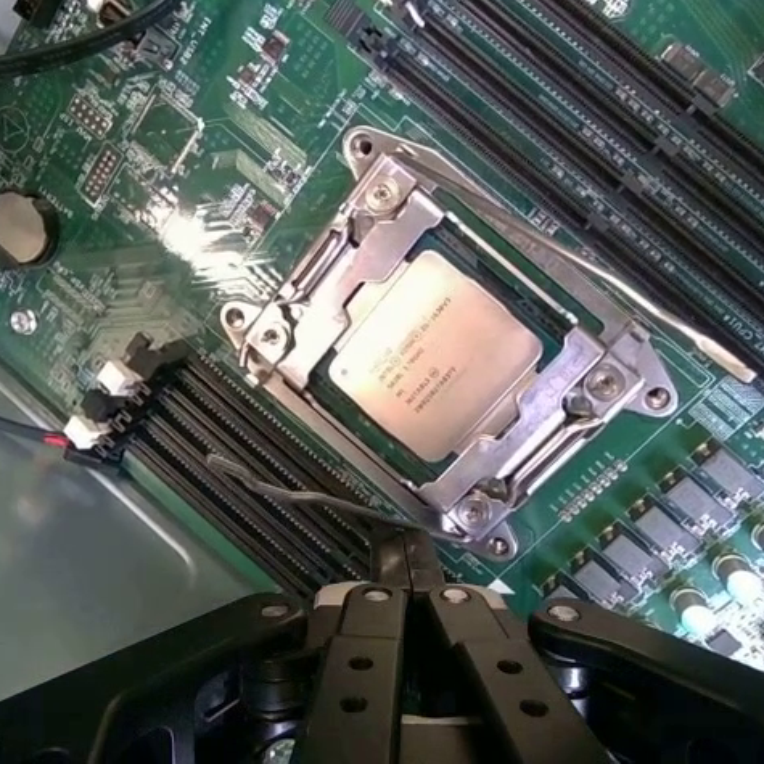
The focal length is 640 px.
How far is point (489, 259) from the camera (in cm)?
15.2
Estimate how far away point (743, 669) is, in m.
0.086
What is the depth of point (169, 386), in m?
0.179
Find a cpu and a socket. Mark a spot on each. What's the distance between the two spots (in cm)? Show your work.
Cpu: at (435, 373), depth ≈ 15.7 cm
Socket: at (607, 388), depth ≈ 15.0 cm
Difference in the image plane ≈ 4.0 cm
Depth difference = 15.7 - 15.0 = 0.7 cm
Distance = √(difference in the image plane² + depth difference²) = √(4.0² + 0.7²) = 4.1 cm
